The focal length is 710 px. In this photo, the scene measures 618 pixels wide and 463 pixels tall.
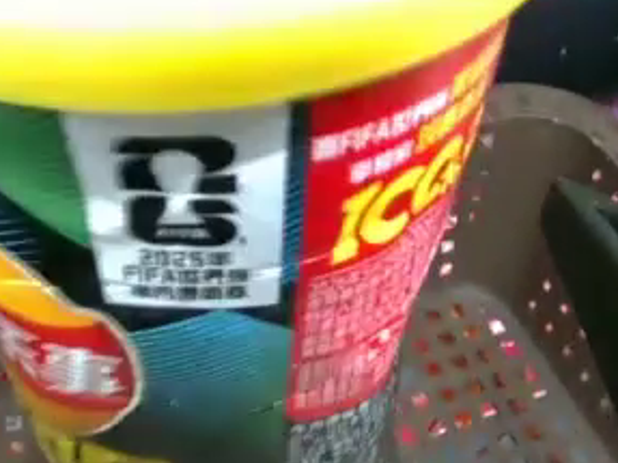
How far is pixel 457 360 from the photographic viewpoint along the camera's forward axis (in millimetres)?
315

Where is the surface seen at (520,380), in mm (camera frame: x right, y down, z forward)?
(88, 63, 310)

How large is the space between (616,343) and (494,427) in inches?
8.01

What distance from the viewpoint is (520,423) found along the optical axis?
29.8cm

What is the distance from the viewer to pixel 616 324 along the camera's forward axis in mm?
105

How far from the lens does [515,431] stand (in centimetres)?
29.5

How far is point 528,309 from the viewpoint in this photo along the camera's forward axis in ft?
1.059

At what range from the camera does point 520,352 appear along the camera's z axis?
0.319 metres

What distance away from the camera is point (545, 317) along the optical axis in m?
0.315

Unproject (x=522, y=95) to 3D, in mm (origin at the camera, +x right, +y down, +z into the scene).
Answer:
(89, -58, 307)

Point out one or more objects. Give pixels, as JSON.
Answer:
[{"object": "can", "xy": [186, 218]}]

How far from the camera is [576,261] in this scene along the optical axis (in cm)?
11.6
